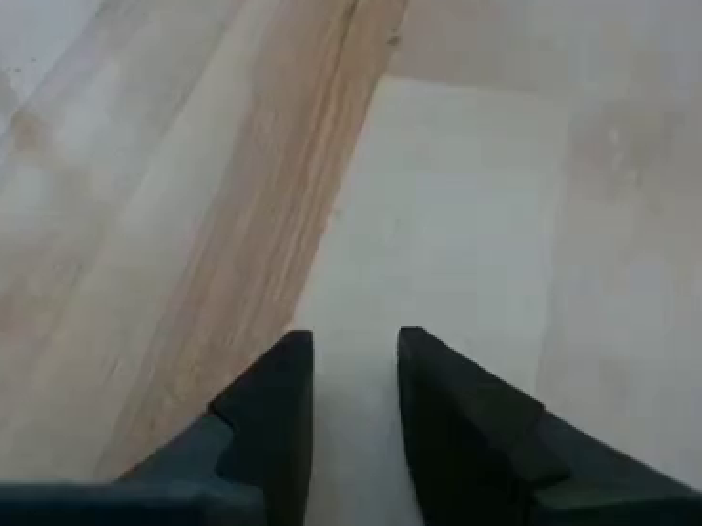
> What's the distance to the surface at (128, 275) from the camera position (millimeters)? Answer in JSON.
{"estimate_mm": 129}
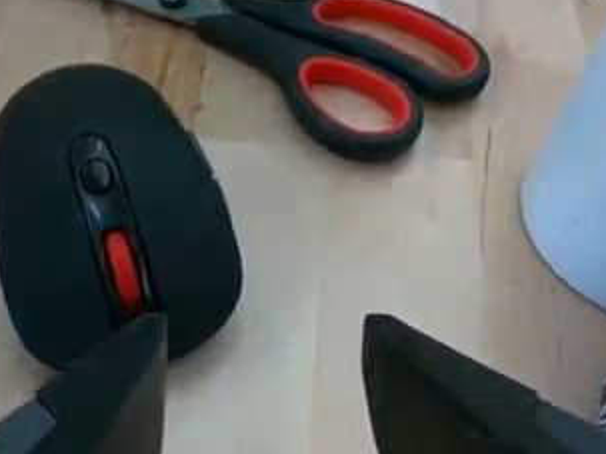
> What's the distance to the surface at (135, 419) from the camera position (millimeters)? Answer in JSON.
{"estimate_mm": 76}
